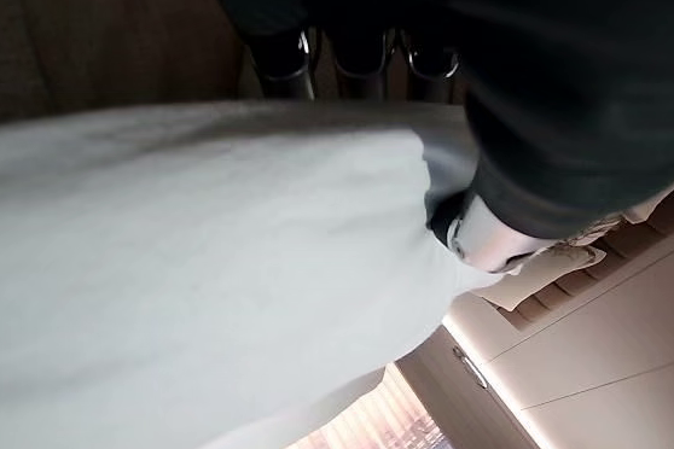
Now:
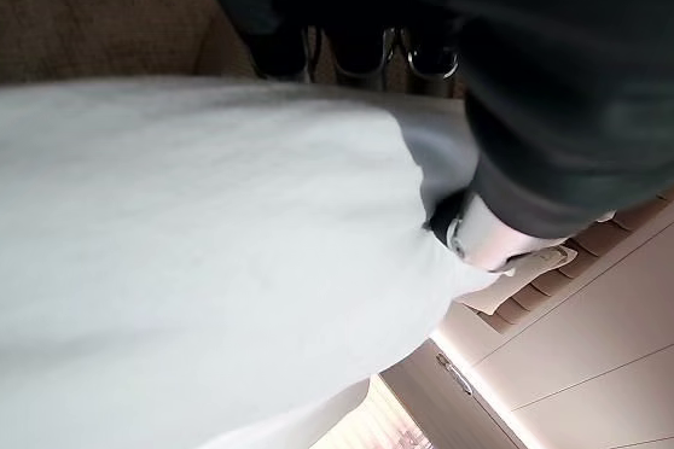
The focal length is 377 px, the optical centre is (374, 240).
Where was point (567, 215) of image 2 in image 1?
on the gripper
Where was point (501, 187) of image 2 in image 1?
on the gripper
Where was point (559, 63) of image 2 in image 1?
on the gripper
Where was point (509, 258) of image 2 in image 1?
on the gripper
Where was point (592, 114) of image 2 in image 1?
on the gripper
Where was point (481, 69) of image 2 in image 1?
on the gripper
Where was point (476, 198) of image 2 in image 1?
on the gripper
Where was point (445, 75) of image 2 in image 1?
on the gripper
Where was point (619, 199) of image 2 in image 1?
on the gripper
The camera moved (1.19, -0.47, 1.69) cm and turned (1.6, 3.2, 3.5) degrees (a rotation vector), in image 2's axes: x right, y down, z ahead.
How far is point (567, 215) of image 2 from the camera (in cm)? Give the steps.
Same point in image 1: it moves with the camera, so can't triangulate
Depth ≈ 9.0 cm
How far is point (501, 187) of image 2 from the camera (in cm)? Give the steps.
Same point in image 1: it moves with the camera, so can't triangulate
Depth ≈ 9.3 cm
